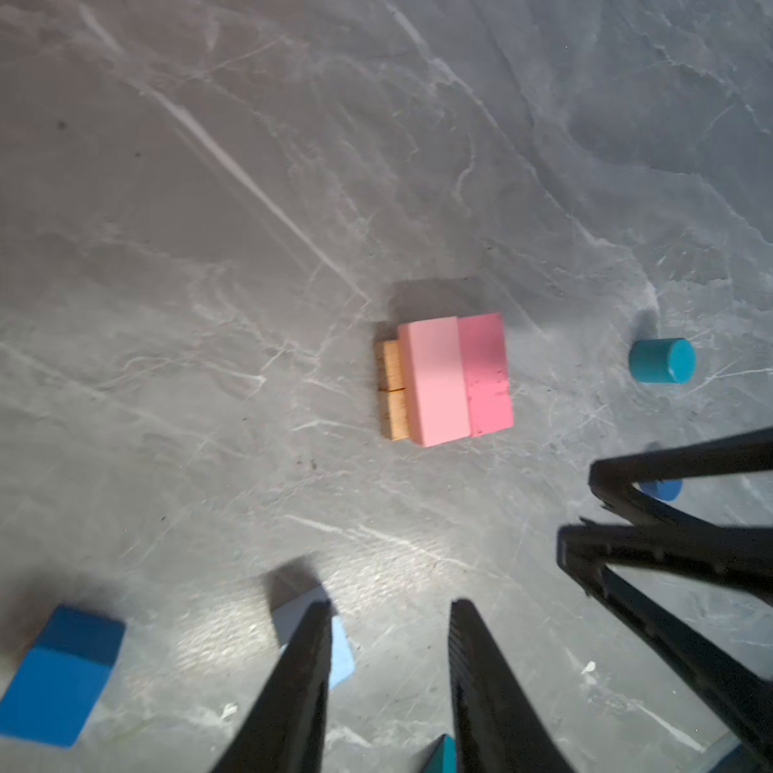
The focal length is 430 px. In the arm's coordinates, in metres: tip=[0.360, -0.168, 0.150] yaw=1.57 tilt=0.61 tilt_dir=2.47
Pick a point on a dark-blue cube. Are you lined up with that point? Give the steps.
Dark-blue cube: pixel (57, 685)
Going straight down, the gripper lands at: (279, 486)
Gap right in the image ~ -0.086 m
Gap up in the image ~ -0.055 m
Image right, in the arm's axes = (cos(yaw), sin(yaw)) = (cos(1.57), sin(1.57)) = (0.001, 1.000)
Image up, in the arm's axes = (-sin(yaw), cos(yaw)) = (-1.000, 0.001)
Move = gap right * image right + gap up * image up = -0.086 * (0.001, 1.000) + (-0.055) * (-1.000, 0.001) = (0.055, -0.086) m
Goal = tip + move = (0.360, -0.168) + (0.055, -0.086) = (0.415, -0.254) m
Distance to move = sqrt(0.055**2 + (-0.086)**2) = 0.102 m
Lined up (within 0.02 m)? 0.102 >= 0.02, so no
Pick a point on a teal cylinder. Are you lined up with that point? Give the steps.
Teal cylinder: pixel (662, 358)
Going straight down, the gripper lands at: (279, 486)
Gap right in the image ~ 0.255 m
Gap up in the image ~ 0.063 m
Image right, in the arm's axes = (cos(yaw), sin(yaw)) = (cos(1.57), sin(1.57)) = (0.001, 1.000)
Image up, in the arm's axes = (-sin(yaw), cos(yaw)) = (-1.000, 0.001)
Move = gap right * image right + gap up * image up = 0.255 * (0.001, 1.000) + 0.063 * (-1.000, 0.001) = (-0.063, 0.255) m
Goal = tip + move = (0.360, -0.168) + (-0.063, 0.255) = (0.297, 0.087) m
Distance to move = sqrt((-0.063)**2 + 0.255**2) = 0.263 m
Lined up (within 0.02 m)? 0.263 >= 0.02, so no
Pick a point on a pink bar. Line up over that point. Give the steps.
Pink bar: pixel (482, 334)
Going straight down, the gripper lands at: (279, 486)
Gap right in the image ~ 0.103 m
Gap up in the image ~ 0.073 m
Image right, in the arm's axes = (cos(yaw), sin(yaw)) = (cos(1.57), sin(1.57)) = (0.001, 1.000)
Image up, in the arm's axes = (-sin(yaw), cos(yaw)) = (-1.000, 0.001)
Move = gap right * image right + gap up * image up = 0.103 * (0.001, 1.000) + 0.073 * (-1.000, 0.001) = (-0.073, 0.103) m
Goal = tip + move = (0.360, -0.168) + (-0.073, 0.103) = (0.287, -0.065) m
Distance to move = sqrt((-0.073)**2 + 0.103**2) = 0.126 m
Already lined up (within 0.02 m)? 0.126 >= 0.02, so no
